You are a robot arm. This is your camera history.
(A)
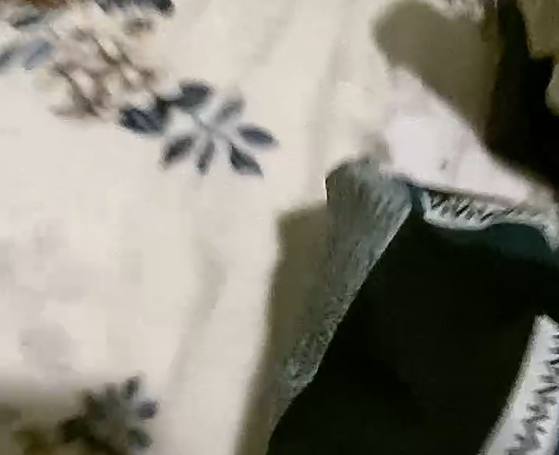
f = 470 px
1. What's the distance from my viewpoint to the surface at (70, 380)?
I'd estimate 0.177m.
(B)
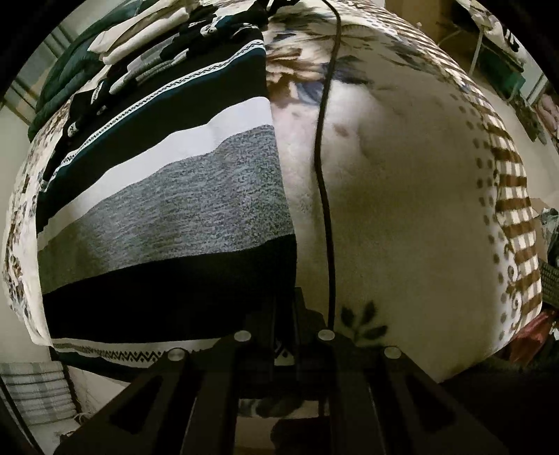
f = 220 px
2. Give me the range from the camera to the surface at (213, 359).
Close to 0.062m.
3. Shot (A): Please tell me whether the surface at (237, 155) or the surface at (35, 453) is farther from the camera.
The surface at (237, 155) is farther.
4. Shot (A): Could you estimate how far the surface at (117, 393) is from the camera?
0.177m or so.
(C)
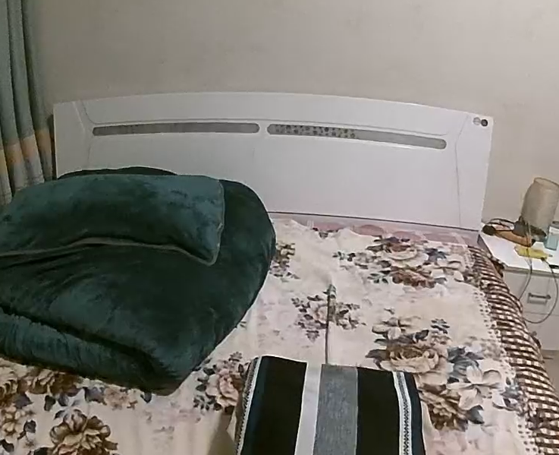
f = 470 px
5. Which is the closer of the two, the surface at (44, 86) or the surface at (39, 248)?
The surface at (39, 248) is closest.
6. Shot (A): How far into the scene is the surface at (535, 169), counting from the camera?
Estimated at 0.297m.
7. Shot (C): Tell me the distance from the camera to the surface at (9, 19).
Depth: 1.394m.
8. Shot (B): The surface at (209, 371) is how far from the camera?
The surface at (209, 371) sits about 0.056m away.
